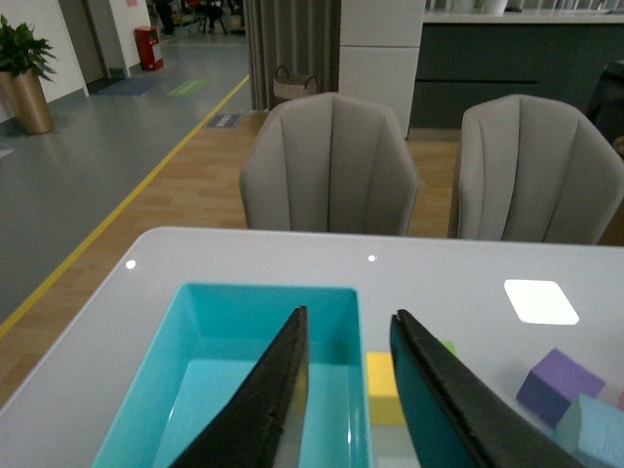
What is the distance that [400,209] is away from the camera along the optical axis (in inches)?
38.84

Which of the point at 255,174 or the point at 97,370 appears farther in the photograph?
the point at 255,174

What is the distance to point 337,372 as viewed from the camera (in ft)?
1.680

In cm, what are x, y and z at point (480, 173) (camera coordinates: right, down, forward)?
(42.2, -16.7, 97.1)

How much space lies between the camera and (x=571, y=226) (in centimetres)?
102.7

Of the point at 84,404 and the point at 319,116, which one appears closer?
the point at 84,404

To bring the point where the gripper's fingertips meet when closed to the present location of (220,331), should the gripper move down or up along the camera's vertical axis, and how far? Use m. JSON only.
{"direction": "down", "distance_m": 0.109}

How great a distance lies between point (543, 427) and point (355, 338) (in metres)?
0.240

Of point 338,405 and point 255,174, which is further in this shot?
point 255,174

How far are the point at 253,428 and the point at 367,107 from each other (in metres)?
0.963

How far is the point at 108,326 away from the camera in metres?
0.596

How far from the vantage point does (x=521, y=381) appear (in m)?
0.502

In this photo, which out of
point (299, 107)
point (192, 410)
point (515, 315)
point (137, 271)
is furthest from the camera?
point (299, 107)

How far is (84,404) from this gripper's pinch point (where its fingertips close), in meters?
0.522

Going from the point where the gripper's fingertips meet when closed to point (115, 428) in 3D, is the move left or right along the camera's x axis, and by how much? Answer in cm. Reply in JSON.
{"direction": "left", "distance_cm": 18.5}

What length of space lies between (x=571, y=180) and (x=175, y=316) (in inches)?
39.66

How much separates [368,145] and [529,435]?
952 millimetres

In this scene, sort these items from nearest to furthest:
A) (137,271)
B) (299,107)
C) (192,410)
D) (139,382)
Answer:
(139,382) → (192,410) → (137,271) → (299,107)

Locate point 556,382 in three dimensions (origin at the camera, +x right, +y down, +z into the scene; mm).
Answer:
(274, 160, 431)

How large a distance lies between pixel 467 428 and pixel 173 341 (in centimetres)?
47.1

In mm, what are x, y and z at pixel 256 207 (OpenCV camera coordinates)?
(-145, -86, 1031)

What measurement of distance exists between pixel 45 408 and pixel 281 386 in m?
0.559

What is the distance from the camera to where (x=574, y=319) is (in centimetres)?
60.0

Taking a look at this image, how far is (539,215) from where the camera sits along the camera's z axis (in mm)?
1039

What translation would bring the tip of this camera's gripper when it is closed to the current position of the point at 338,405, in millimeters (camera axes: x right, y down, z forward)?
(24, 181, 373)

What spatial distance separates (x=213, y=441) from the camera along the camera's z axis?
0.059m

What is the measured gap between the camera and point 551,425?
0.446m
